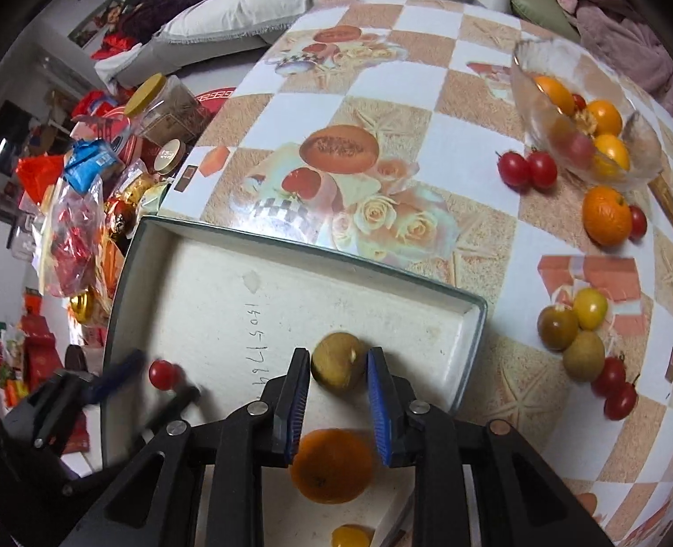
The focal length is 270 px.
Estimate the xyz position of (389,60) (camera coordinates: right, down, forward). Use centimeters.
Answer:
(4.4, -18.3, 17.6)

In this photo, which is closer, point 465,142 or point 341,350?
point 341,350

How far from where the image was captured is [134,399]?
158 millimetres

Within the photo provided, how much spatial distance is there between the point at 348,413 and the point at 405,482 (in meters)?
0.052

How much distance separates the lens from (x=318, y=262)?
0.126 meters

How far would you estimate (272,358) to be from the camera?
0.139 metres

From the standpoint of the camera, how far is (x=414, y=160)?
14.8 cm

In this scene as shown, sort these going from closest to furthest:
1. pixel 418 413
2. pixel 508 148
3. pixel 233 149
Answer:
1. pixel 418 413
2. pixel 508 148
3. pixel 233 149

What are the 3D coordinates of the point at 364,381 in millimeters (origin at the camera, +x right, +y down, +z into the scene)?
(14, 53, 125)

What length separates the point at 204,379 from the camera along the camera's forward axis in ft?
0.479

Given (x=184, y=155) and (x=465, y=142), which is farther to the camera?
(x=184, y=155)

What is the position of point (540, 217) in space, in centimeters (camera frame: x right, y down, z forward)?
(11.7, -3.4, 12.2)

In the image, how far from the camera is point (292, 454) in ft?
0.210

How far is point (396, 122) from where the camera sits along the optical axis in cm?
15.8

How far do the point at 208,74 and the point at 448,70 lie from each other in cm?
171.6

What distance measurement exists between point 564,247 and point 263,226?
7.16 inches

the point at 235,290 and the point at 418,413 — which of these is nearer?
the point at 418,413

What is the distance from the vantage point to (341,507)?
0.110 meters

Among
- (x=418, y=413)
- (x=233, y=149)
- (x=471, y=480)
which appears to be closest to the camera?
(x=418, y=413)

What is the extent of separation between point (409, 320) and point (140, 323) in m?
0.188

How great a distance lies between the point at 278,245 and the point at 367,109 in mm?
122

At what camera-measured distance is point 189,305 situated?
161 millimetres

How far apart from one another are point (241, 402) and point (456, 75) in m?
0.277
